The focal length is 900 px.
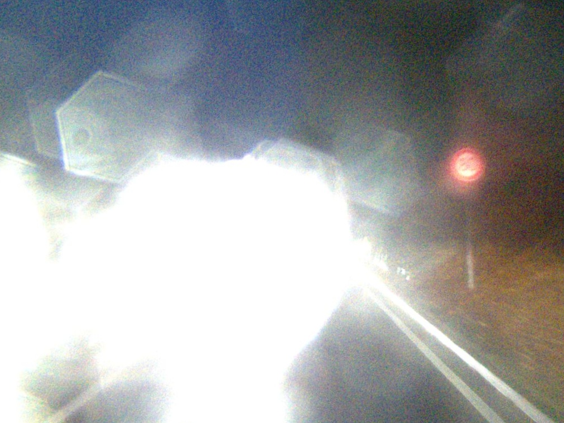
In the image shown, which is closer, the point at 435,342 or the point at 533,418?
the point at 533,418

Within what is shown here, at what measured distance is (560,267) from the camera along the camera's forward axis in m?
14.3

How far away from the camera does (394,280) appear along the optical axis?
870 inches

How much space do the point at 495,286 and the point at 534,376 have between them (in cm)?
769

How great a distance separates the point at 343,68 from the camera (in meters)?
34.8

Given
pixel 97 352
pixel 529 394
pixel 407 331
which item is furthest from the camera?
pixel 407 331

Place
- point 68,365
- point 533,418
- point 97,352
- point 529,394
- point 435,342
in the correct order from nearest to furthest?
point 533,418 → point 529,394 → point 68,365 → point 97,352 → point 435,342

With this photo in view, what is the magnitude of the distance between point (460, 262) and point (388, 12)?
727 cm

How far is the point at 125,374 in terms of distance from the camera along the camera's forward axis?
9.15 meters

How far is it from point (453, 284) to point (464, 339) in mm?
6853

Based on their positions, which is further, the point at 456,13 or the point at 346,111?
the point at 346,111

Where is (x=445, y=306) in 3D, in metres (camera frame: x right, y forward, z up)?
(2.89, 15.81, -1.60)

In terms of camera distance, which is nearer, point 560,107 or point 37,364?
point 37,364

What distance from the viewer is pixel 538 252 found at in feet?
54.9

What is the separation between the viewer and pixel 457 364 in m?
9.50

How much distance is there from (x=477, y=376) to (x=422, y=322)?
491cm

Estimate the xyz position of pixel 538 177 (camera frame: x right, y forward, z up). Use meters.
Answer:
(6.16, 21.34, 0.79)

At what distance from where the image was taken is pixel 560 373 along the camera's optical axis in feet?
28.2

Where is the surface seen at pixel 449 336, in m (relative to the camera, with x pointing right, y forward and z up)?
(2.20, 11.69, -1.56)

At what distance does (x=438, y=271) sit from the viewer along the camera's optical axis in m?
20.7

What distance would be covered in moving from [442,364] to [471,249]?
11.3 meters

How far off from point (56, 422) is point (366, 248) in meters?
28.1

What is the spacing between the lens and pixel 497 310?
14.0 metres
